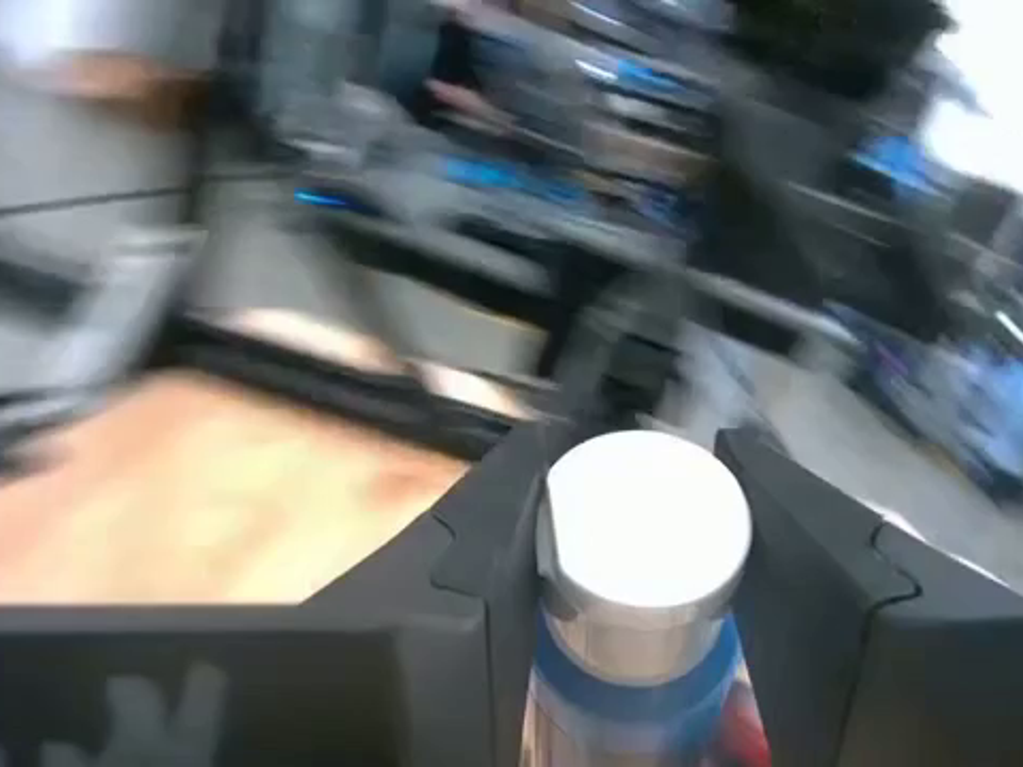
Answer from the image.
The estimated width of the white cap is 25 mm.
